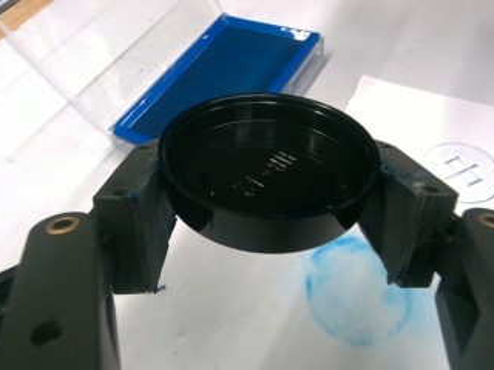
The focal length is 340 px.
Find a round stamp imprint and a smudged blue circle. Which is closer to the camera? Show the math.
Round stamp imprint: pixel (468, 171), depth ≈ 17.5 cm
Smudged blue circle: pixel (358, 292), depth ≈ 15.1 cm
Comparison: 15.1 < 17.5
Closer to the camera: smudged blue circle
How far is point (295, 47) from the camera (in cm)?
23.2
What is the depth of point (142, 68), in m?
0.270
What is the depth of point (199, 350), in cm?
14.8
